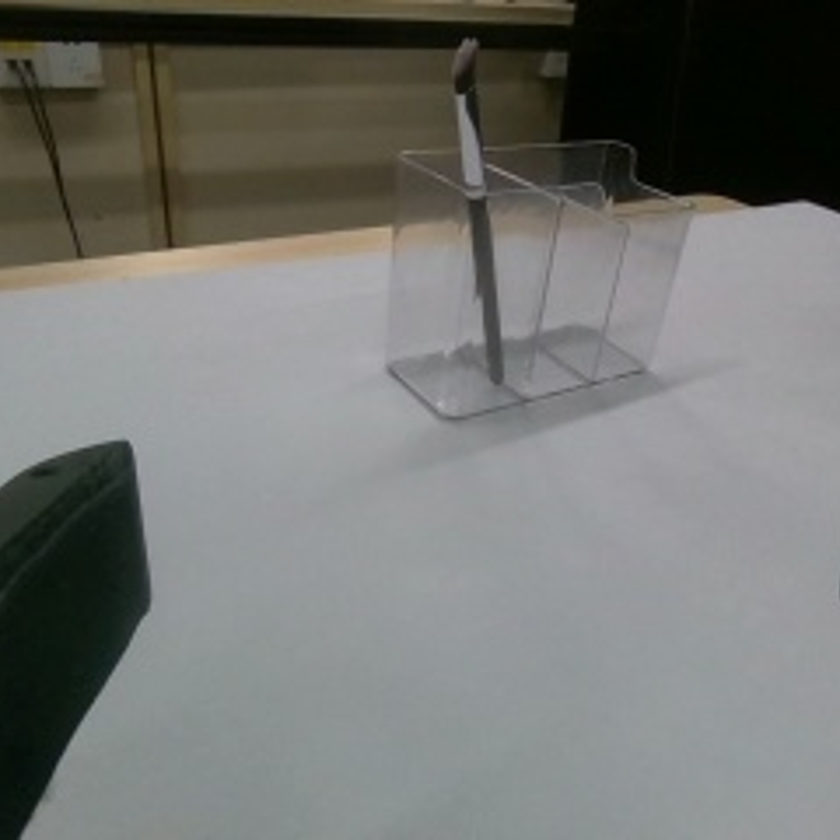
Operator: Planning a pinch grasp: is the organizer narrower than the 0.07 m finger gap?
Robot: No
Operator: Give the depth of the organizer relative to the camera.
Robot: 0.312 m
